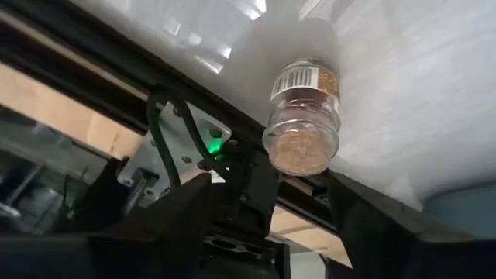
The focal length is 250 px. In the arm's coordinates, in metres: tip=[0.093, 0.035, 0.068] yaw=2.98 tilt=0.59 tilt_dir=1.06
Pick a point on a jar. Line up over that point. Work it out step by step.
Jar: pixel (300, 139)
Spot straight below the gripper: (281, 142)
Error right in the picture ≈ 0.008 m
Error up in the picture ≈ 0.005 m
Picture right, in the arm's axes = (cos(yaw), sin(yaw)) = (cos(2.98), sin(2.98)) = (-0.987, 0.161)
Picture up, in the arm's axes = (-sin(yaw), cos(yaw)) = (-0.161, -0.987)
Move = error right · picture right + error up · picture up = 0.008 · (-0.987, 0.161) + 0.005 · (-0.161, -0.987) = (-0.009, -0.004) m
New position = tip + move = (0.093, 0.035) + (-0.009, -0.004) = (0.084, 0.031) m
Length of the move = √((-0.009)² + (-0.004)²) = 0.010 m
Already lined up (within 0.02 m)? 0.010 < 0.02, so yes
